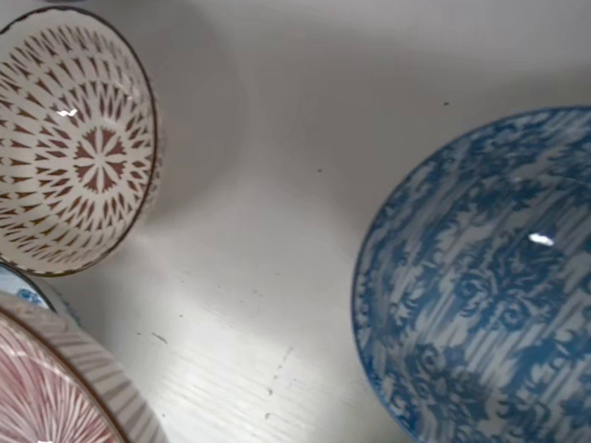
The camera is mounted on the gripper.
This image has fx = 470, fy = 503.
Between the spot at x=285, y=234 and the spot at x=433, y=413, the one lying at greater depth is the spot at x=285, y=234.
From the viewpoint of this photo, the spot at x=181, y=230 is 24.9 cm away.
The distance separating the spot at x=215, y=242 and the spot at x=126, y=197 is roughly 5.1 cm.
